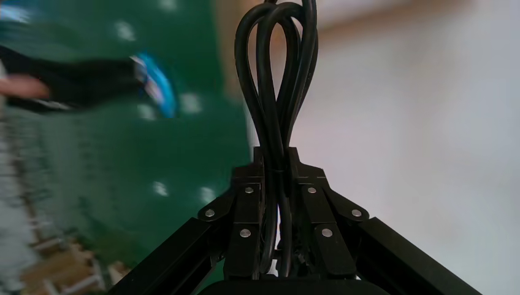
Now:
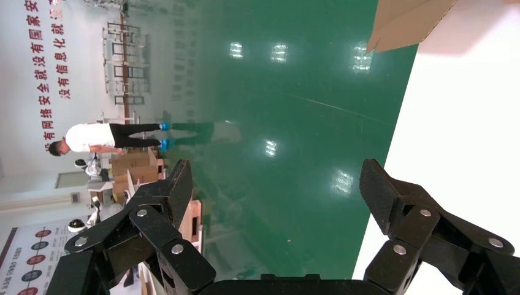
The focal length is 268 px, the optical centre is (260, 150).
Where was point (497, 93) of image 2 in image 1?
[304, 129]
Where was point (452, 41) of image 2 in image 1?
hidden
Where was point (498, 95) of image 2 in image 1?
[305, 130]
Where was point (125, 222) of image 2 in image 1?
on the gripper
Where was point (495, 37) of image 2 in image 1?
hidden
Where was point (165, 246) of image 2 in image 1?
on the gripper
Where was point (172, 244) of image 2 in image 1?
on the gripper
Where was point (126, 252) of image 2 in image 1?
on the gripper
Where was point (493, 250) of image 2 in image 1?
on the gripper
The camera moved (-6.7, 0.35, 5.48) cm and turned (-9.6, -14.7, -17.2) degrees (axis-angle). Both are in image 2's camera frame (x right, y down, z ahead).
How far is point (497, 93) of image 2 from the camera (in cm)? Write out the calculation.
Match in image 1: (304, 129)
Lens distortion: small
Corrected for the turn = (304, 129) rotated by (9.6, 14.7, 17.2) degrees = (393, 106)
Parallax in x = 393 - 497 = -104 px
Pixels from centre = 393 - 260 = 133 px
Depth = (focal length * move right - pixels from centre * move ahead) / parallax = (268 * (-6.7) - 133 * 5.48) / (-104) = (-1795.6 - 728.84) / (-104) = -2524.44 / (-104) = 24.3 cm
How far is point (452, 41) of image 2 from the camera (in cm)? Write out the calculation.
Match in image 1: hidden, so can't triangulate
Depth by eye ≈ 26.1 cm
